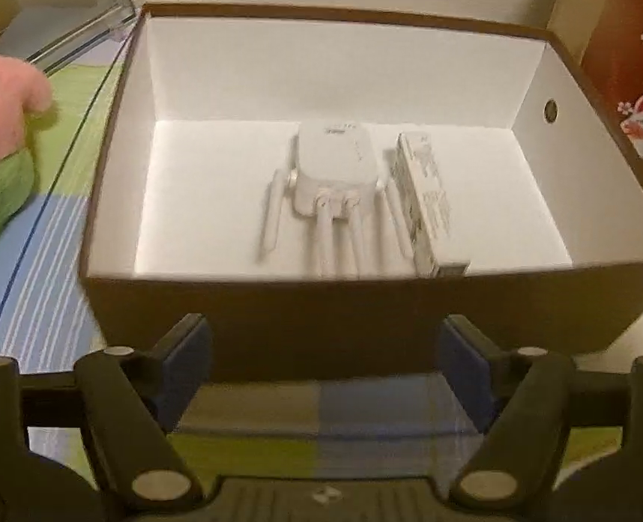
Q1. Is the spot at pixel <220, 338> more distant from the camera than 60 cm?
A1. No.

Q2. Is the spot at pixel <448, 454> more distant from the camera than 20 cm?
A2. Yes.

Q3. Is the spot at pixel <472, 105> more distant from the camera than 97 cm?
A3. No.

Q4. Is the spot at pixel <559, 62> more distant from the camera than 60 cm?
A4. No.

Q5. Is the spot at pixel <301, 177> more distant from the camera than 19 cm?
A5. Yes.

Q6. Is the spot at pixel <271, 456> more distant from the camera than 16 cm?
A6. Yes.

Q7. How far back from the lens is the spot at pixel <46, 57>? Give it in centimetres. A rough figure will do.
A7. Seen from the camera, the spot at pixel <46, 57> lies at a depth of 46 cm.

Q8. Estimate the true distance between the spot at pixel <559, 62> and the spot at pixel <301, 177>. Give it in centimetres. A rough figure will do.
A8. Measured in 3D, the distance from the spot at pixel <559, 62> to the spot at pixel <301, 177> is 24 cm.

